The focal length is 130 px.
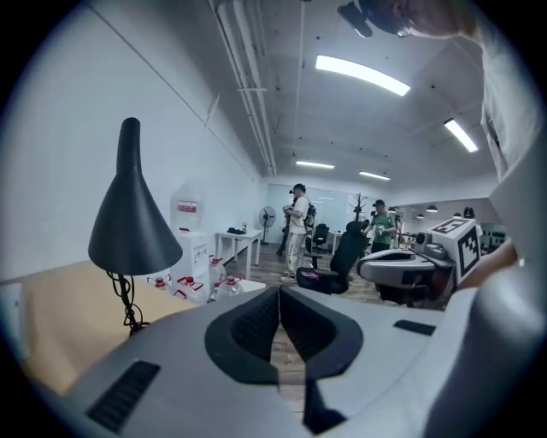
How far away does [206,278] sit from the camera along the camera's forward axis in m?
1.29

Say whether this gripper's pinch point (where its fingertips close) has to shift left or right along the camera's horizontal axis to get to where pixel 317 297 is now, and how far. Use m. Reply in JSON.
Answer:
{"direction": "right", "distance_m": 0.023}

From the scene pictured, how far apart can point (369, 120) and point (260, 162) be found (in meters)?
3.74

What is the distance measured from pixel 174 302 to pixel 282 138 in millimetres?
4889

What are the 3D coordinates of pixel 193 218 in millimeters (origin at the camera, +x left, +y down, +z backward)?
(795, -33, -1126)

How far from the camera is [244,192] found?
329.9cm

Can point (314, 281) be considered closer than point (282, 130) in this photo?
Yes

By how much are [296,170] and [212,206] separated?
3.92 metres

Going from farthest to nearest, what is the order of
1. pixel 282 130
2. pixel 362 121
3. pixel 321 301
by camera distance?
pixel 282 130 → pixel 362 121 → pixel 321 301

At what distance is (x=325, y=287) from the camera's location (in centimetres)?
122.3

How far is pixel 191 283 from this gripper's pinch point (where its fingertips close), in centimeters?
118.1

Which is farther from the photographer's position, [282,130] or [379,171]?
[379,171]

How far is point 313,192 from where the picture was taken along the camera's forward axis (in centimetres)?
474.3

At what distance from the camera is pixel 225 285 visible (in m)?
1.06

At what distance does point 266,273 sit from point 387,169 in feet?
19.95

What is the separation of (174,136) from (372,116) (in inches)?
159.07

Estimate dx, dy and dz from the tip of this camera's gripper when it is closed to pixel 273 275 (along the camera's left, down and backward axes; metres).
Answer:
(0.043, 0.983, -2.258)

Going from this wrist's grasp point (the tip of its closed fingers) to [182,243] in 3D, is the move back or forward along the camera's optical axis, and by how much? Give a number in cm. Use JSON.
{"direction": "forward", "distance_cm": 92.8}

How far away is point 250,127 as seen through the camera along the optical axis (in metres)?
2.93

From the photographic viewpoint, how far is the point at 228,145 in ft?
6.59

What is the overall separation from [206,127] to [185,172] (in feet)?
2.31

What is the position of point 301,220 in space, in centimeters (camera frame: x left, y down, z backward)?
(-41.0, -2.6, -204.5)

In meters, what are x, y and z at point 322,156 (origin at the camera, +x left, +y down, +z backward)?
(-1.847, -2.563, -4.608)

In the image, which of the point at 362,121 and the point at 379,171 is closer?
the point at 362,121

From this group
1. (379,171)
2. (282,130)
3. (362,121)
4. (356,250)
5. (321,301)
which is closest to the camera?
(321,301)

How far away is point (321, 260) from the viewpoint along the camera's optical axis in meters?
3.59

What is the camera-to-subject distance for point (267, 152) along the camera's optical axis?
3319mm
